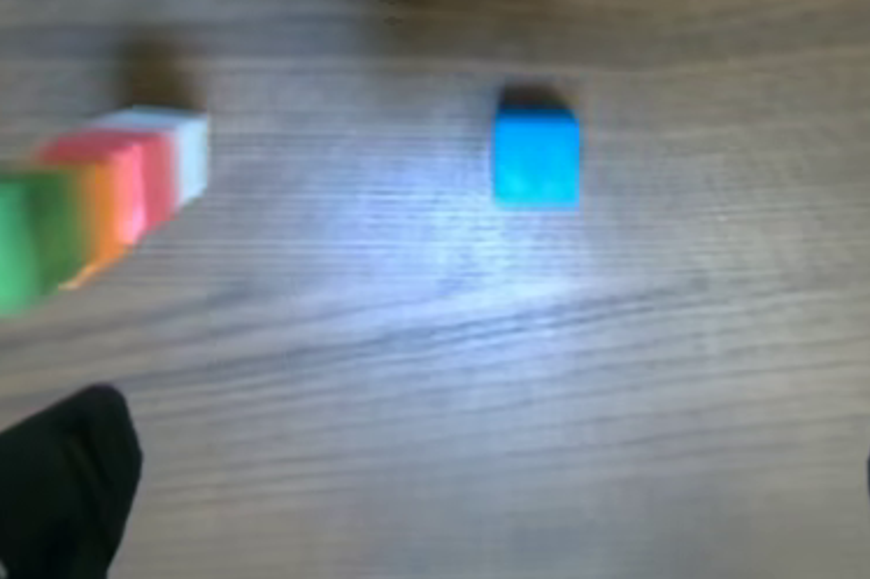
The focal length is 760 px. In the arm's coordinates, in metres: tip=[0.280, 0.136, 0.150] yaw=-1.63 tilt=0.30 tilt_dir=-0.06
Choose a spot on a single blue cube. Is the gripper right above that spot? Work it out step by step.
Single blue cube: pixel (533, 152)
Spot straight below the gripper: (508, 213)
Error right in the image: about 0.007 m
Error up in the image: about 0.019 m
Image right, in the arm's axes = (cos(yaw), sin(yaw)) = (cos(-1.63), sin(-1.63)) = (-0.059, -0.998)
Image up, in the arm's axes = (-sin(yaw), cos(yaw)) = (0.998, -0.059)
Move = error right * image right + error up * image up = 0.007 * (-0.059, -0.998) + 0.019 * (0.998, -0.059) = (0.019, -0.008) m
Goal = tip + move = (0.280, 0.136) + (0.019, -0.008) = (0.299, 0.128) m
Length of the move = sqrt(0.019^2 + (-0.008)^2) = 0.021 m
Lined up (within 0.02 m)? 0.021 >= 0.02, so no
